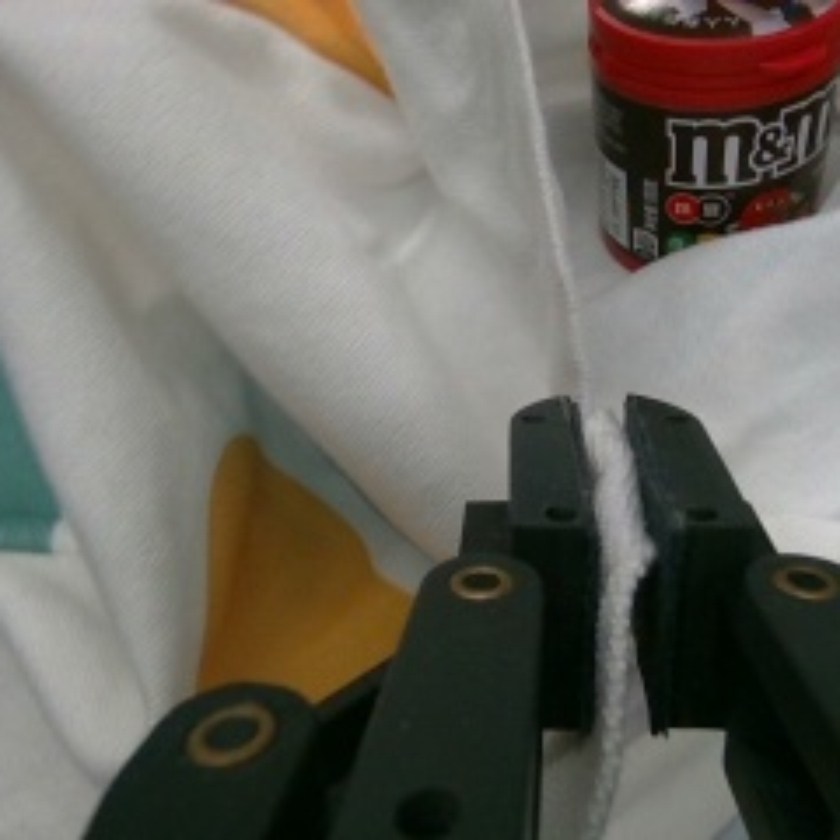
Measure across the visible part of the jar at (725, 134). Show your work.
Real size ≈ 5.9 cm
Opposite edges: (596, 134), (831, 134)
Size in pixels = 831 - 596 = 235 px
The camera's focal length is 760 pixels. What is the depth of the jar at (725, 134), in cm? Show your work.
Distance from the camera = focal length · real size / size in pixels = 760 · 5.9 / 235 = 19.1 cm
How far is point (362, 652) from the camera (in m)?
0.15
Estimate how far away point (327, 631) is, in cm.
16.0
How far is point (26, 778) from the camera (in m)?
0.14
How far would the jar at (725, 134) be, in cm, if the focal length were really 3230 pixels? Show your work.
Distance from the camera = focal length · real size / size in pixels = 3230 · 5.9 / 235 = 81.1 cm
